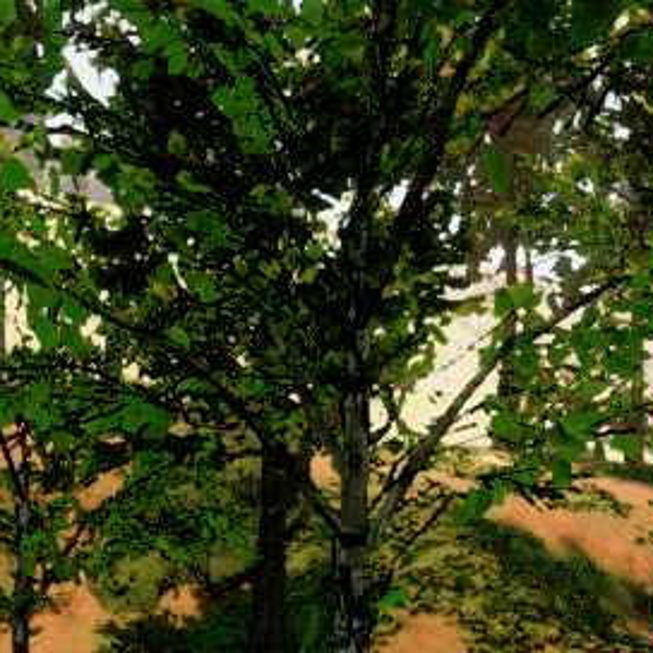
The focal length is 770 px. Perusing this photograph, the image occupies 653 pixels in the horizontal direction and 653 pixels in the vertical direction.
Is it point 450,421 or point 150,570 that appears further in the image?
point 150,570

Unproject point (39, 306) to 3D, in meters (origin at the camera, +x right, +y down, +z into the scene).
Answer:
(-1.49, -0.07, 4.08)

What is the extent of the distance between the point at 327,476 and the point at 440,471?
4.51 meters

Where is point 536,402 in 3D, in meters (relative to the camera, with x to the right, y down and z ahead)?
(1.69, 0.65, 6.08)

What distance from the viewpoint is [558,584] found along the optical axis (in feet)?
53.9

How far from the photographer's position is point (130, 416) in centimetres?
468

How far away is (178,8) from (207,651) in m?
10.7

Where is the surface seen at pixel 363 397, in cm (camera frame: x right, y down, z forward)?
(24, 47, 468)

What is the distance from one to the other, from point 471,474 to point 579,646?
31.3 ft

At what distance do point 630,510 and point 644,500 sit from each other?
1.13 m

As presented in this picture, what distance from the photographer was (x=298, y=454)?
58.0ft

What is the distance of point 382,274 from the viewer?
15.1 feet

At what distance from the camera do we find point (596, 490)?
72.9 ft

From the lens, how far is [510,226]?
36.9m

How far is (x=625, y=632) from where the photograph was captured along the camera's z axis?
15.5 m

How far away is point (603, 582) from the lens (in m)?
17.8

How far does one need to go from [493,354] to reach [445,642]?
33.3 ft

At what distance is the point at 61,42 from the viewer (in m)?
6.29

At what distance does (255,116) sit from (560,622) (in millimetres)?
13960
